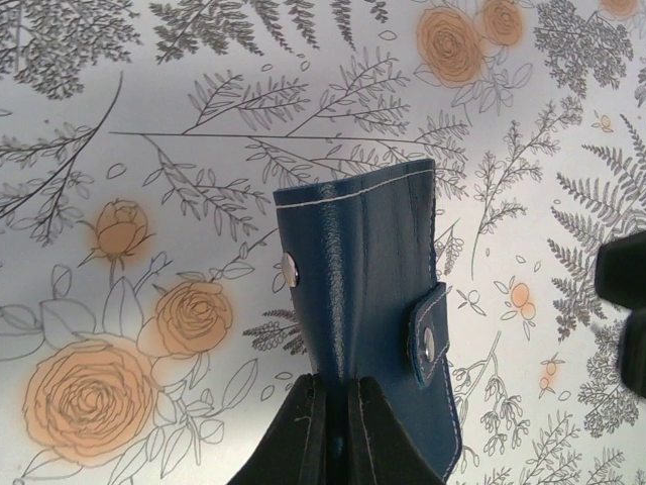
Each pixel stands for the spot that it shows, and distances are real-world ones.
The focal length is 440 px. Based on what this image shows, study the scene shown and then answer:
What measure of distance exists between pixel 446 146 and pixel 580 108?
10.3cm

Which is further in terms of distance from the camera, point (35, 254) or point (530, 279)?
point (530, 279)

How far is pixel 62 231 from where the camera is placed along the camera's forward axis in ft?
0.47

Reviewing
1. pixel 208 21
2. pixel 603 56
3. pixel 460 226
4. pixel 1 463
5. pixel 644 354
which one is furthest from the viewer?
pixel 603 56

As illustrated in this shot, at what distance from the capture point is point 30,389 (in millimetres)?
138

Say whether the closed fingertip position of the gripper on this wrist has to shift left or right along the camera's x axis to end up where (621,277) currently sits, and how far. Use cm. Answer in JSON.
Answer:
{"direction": "right", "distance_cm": 7.0}

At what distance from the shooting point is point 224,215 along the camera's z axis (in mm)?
165

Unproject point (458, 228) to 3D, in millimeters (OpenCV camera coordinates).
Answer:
(65, -6, 208)

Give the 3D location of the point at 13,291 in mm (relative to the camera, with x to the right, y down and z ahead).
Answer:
(-98, 15, 138)

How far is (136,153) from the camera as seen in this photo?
0.15 m

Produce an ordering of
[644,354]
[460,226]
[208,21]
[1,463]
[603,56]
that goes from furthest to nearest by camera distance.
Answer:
[603,56] > [460,226] > [208,21] > [1,463] > [644,354]

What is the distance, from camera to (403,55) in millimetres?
202

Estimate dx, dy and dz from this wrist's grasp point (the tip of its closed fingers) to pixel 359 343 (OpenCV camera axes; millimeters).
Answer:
(4, -13, -3)

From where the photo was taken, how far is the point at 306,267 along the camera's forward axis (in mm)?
84

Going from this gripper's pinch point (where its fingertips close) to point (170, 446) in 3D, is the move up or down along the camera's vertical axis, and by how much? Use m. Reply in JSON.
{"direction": "down", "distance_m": 0.037}

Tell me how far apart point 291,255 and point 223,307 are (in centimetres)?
8.7

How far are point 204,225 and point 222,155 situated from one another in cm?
2.8

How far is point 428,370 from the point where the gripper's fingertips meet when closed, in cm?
3.7

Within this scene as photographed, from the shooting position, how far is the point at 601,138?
25.3 cm

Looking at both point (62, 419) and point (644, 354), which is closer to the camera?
point (644, 354)

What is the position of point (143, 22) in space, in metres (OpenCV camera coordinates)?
(-0.065, -0.080, 0.158)

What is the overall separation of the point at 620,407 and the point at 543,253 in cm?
10.4

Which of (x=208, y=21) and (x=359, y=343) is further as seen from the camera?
(x=208, y=21)

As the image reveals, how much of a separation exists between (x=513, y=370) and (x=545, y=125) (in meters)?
0.13

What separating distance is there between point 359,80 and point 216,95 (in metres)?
0.06

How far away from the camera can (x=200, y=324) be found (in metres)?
0.16

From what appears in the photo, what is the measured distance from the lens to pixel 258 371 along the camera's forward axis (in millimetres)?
167
